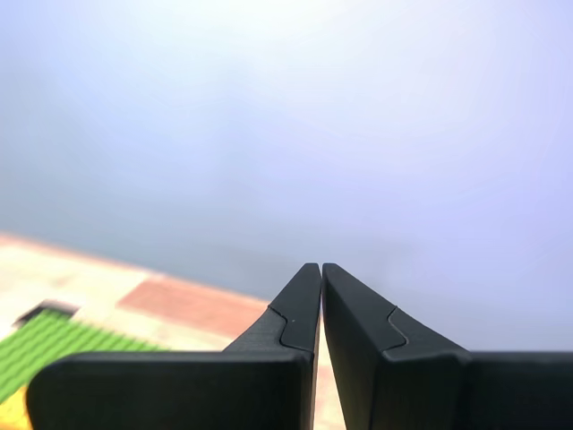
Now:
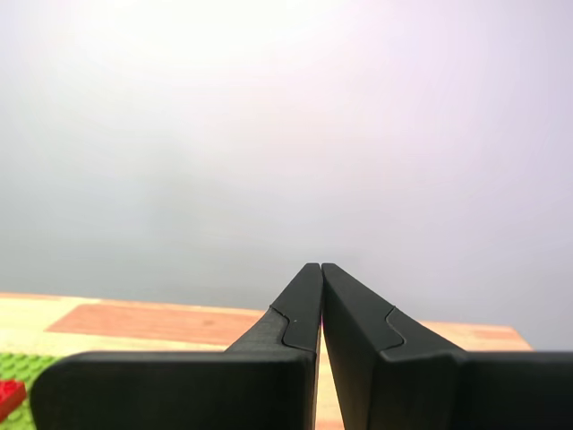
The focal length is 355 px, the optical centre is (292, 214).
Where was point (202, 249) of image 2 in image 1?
[256, 218]
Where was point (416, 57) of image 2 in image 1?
[517, 36]
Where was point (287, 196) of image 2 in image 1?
[347, 176]
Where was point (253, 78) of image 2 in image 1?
[326, 48]
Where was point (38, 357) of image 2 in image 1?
[109, 335]
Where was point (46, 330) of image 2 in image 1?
[115, 305]
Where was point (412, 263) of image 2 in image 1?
[469, 260]
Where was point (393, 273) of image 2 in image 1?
[447, 267]
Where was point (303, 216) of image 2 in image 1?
[360, 198]
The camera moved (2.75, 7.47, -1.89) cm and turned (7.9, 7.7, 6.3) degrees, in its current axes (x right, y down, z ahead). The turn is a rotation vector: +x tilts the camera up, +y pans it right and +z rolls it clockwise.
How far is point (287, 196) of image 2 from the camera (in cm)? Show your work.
Same point in image 1: (347, 176)
Lens distortion: small
Corrected for the turn = (347, 176) rotated by (-7.9, -7.7, -6.3) degrees = (297, 222)
Parallax in y = 222 − 196 = 26 px
Pixels from centre = 222 − 214 = 8 px
Depth = (focal length × move down − pixels from centre × move ahead) / parallax = (355 × 7.47 − 8 × (-1.89)) / 26 = (2651.85 − (-15.12)) / 26 = 2666.97 / 26 = 102.6 cm
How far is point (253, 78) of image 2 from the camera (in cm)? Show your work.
Same point in image 1: (326, 48)
Lens distortion: small
Corrected for the turn = (326, 48) rotated by (-7.9, -7.7, -6.3) degrees = (263, 104)
Parallax in y = 104 − 78 = 26 px
Pixels from centre = 104 − 214 = -110 px
Depth = (focal length × move down − pixels from centre × move ahead) / parallax = (355 × 7.47 − (-110) × (-1.89)) / 26 = (2651.85 − 207.9) / 26 = 2443.95 / 26 = 94.0 cm
